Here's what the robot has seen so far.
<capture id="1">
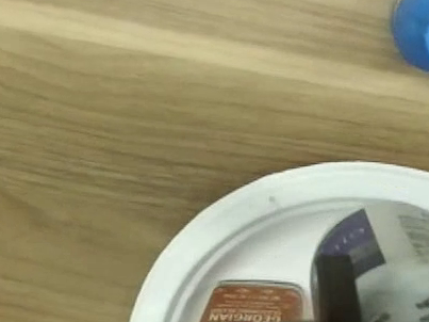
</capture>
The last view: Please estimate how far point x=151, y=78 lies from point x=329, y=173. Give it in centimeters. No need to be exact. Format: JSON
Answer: {"value_cm": 9}
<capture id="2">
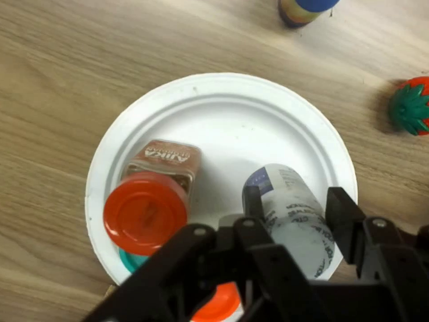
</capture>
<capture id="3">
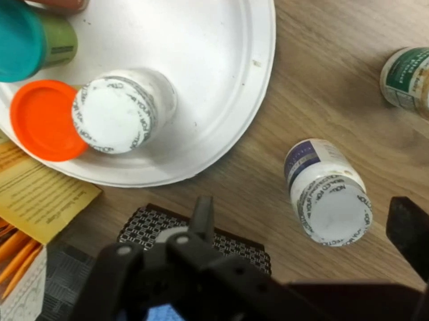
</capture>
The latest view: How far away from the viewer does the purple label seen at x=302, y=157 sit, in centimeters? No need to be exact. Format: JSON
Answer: {"value_cm": 22}
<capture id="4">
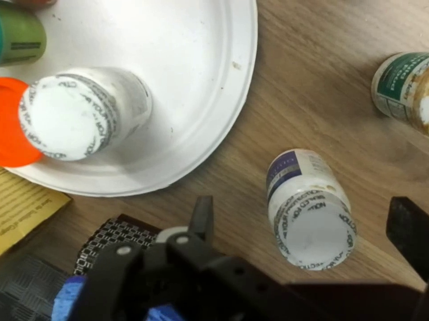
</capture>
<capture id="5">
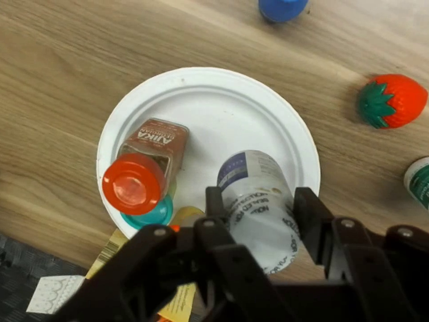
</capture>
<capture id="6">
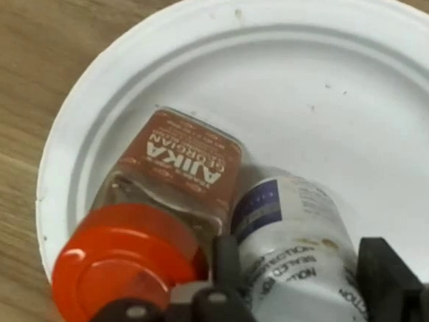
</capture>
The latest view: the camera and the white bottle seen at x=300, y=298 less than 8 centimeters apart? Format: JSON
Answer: {"value": false}
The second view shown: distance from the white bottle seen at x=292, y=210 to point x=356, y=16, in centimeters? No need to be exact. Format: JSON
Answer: {"value_cm": 18}
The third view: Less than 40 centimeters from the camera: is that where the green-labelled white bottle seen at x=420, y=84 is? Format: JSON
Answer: {"value": true}
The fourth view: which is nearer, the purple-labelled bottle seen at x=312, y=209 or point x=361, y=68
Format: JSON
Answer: {"value": "purple-labelled bottle seen at x=312, y=209"}
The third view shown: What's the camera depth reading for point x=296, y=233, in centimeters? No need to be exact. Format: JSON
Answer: {"value_cm": 28}
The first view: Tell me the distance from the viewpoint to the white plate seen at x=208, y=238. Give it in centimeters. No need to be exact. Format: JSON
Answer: {"value_cm": 35}
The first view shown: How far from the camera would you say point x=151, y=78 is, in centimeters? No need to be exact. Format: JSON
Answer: {"value_cm": 35}
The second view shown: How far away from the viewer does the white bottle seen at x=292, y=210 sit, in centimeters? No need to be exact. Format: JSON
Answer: {"value_cm": 15}
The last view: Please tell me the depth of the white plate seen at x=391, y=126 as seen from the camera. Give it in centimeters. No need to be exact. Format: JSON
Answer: {"value_cm": 23}
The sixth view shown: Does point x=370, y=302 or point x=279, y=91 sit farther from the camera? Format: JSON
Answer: {"value": "point x=279, y=91"}
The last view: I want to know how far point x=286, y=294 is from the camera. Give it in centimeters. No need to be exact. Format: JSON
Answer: {"value_cm": 15}
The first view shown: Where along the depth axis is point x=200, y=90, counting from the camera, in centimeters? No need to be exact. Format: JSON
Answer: {"value_cm": 35}
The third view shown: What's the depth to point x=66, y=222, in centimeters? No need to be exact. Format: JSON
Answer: {"value_cm": 24}
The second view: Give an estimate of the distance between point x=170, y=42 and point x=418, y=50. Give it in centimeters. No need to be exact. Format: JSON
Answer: {"value_cm": 19}
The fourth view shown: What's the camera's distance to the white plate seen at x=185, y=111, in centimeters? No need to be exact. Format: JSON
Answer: {"value_cm": 23}
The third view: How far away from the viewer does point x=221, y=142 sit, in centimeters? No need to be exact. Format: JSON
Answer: {"value_cm": 24}
